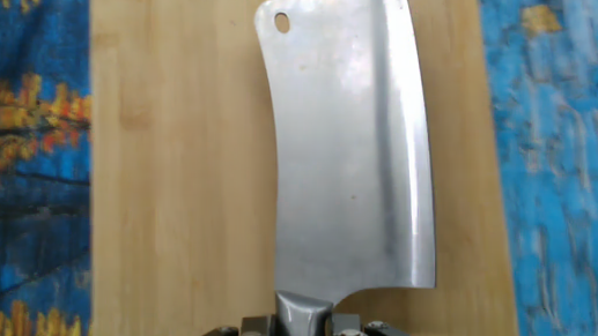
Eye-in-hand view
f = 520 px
pixel (108, 49) distance to camera: 321 mm.
distance camera to pixel (392, 290): 285 mm.
depth to pixel (23, 313): 307 mm.
pixel (177, 76) depth (from camera): 314 mm.
depth of pixel (31, 318): 307 mm.
